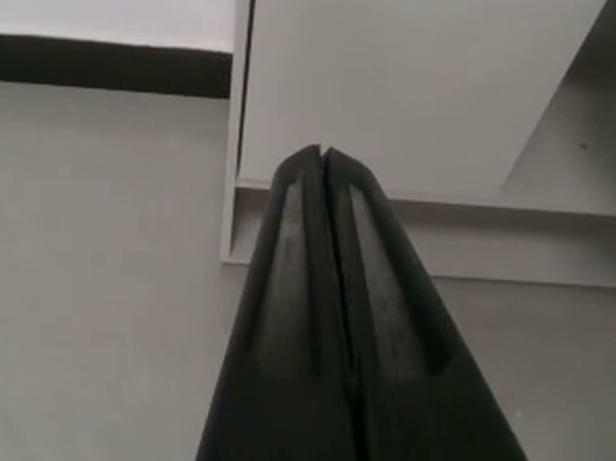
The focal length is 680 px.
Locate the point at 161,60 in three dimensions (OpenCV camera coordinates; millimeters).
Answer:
(-182, -211, 814)

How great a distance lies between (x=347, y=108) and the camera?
22.00 inches

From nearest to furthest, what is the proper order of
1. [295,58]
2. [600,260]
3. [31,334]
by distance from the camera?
1. [295,58]
2. [31,334]
3. [600,260]

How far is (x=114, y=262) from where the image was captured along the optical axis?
715 millimetres

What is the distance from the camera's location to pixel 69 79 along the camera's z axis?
827 millimetres

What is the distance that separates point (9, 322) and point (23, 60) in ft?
1.114

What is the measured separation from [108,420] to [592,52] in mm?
663

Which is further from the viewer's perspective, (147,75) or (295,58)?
(147,75)

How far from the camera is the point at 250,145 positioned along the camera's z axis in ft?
1.928

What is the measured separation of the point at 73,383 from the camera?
24.95 inches

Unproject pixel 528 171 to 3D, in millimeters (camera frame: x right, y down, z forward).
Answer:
(220, -60, 686)

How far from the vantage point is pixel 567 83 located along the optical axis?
75.7cm

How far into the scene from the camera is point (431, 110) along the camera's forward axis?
0.566 metres

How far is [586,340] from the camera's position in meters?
0.766

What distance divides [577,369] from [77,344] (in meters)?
0.526

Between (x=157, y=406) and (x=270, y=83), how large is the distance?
32.4 cm

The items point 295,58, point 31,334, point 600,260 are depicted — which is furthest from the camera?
point 600,260

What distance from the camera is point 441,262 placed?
0.779 meters

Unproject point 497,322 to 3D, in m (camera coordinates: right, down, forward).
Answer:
(0.208, 0.100, 0.762)

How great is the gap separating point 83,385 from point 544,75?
49.5 cm

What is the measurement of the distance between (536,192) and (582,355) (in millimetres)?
204
